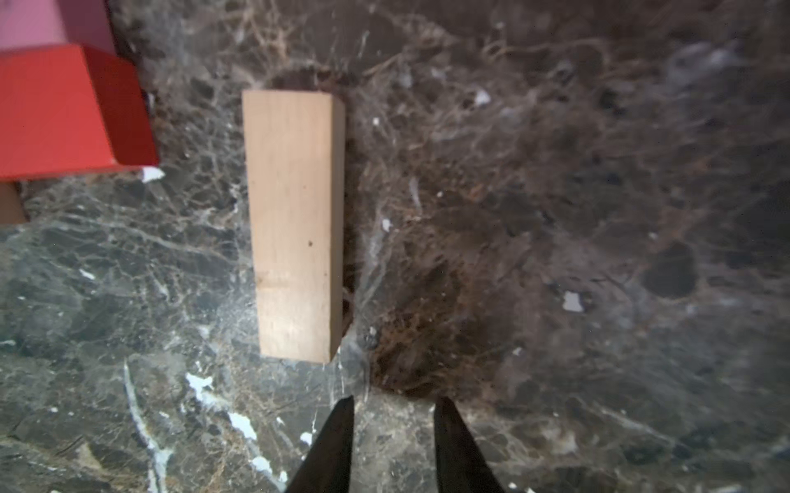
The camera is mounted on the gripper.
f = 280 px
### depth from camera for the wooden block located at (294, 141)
It's about 7.5 cm away.

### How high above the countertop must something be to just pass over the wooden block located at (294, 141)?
It reaches 1.5 cm.

